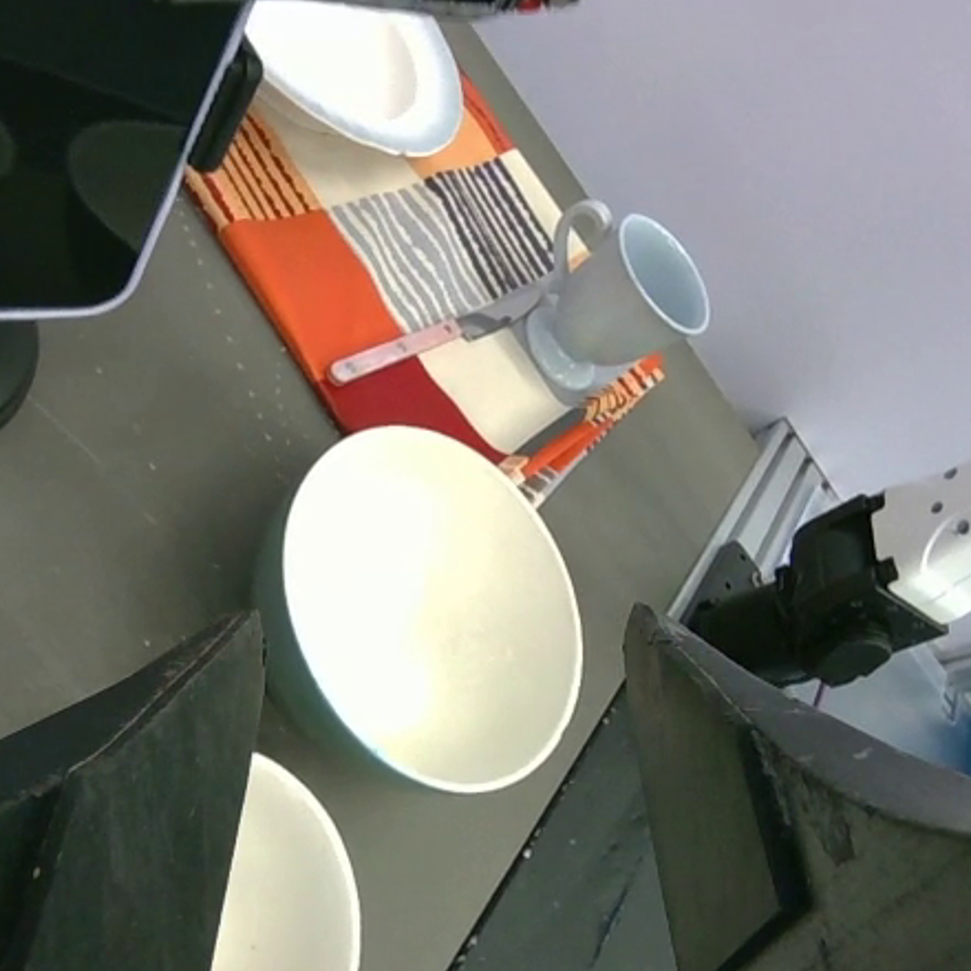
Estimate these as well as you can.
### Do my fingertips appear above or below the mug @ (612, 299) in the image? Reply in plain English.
In the image, the fingertips are below the mug @ (612, 299).

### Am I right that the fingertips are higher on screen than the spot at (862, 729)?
Yes.

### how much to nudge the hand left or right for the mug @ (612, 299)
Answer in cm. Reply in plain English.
The side-to-side move that centers the gripper on the mug @ (612, 299) is 10.5 cm to the right.

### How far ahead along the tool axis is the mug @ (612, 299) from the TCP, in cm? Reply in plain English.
Looking down the gripper's axis, the fingertips are behind the mug @ (612, 299) by 36.7 cm.

